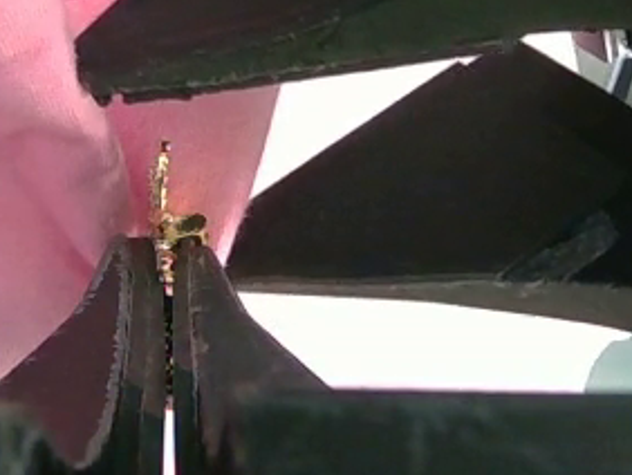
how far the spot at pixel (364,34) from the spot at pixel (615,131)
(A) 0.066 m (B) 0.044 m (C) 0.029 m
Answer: A
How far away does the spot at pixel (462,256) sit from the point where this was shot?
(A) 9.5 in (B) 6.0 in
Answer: B
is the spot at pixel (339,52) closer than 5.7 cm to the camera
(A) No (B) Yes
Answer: A
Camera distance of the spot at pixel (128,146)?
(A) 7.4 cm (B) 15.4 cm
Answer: B
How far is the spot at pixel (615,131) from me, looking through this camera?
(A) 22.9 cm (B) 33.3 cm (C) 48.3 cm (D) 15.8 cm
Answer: D
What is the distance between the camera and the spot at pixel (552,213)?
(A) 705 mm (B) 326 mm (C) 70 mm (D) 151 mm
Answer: D
